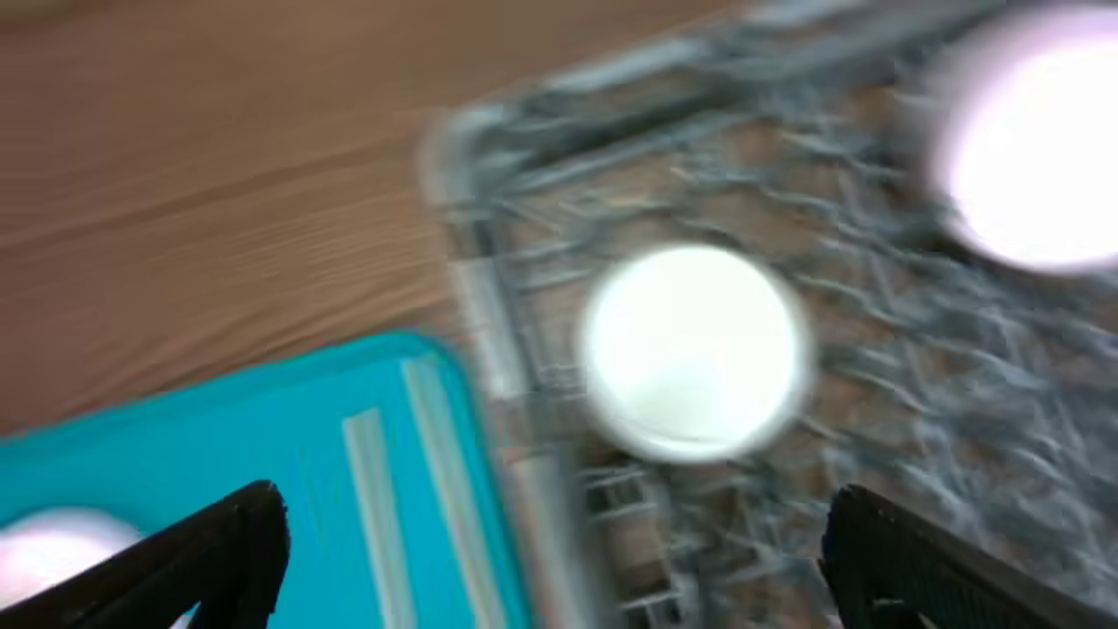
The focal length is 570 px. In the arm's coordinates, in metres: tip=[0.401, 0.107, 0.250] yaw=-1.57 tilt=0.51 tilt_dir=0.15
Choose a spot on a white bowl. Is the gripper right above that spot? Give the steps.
White bowl: at (694, 350)
Going straight down, the gripper lands at: (590, 403)
Error right in the image ≈ 0.048 m
Error up in the image ≈ 0.031 m
Image right, in the arm's axes = (cos(yaw), sin(yaw)) = (cos(-1.57), sin(-1.57)) = (0.001, -1.000)
Image up, in the arm's axes = (-sin(yaw), cos(yaw)) = (1.000, 0.001)
Move = error right * image right + error up * image up = 0.048 * (0.001, -1.000) + 0.031 * (1.000, 0.001) = (0.031, -0.048) m
New position = tip + move = (0.401, 0.107) + (0.031, -0.048) = (0.432, 0.059) m
Distance to move = sqrt(0.031^2 + (-0.048)^2) = 0.057 m
Lined up (within 0.02 m)? 0.057 >= 0.02, so no
